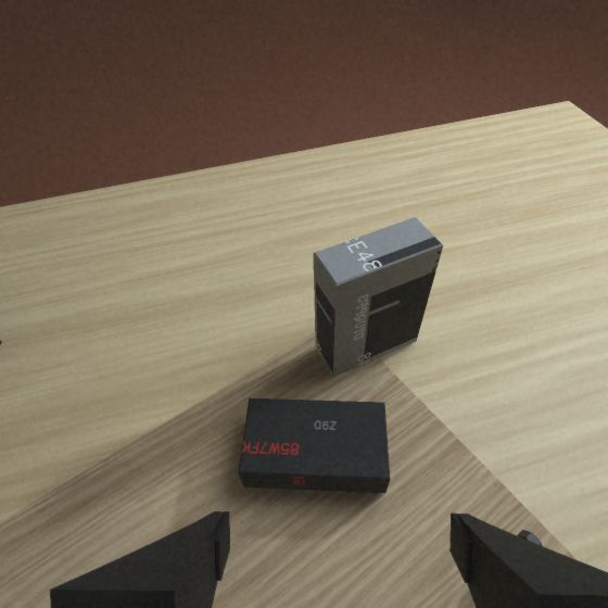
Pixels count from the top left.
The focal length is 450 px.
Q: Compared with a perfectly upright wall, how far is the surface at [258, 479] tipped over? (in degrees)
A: about 1 degree
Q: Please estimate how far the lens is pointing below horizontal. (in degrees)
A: about 51 degrees
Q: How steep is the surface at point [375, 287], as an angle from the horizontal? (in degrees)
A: about 90 degrees
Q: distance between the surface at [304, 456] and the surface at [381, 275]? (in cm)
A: about 9 cm
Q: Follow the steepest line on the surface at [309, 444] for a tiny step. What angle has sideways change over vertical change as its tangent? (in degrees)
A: about 90 degrees
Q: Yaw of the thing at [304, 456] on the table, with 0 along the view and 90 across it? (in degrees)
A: about 85 degrees
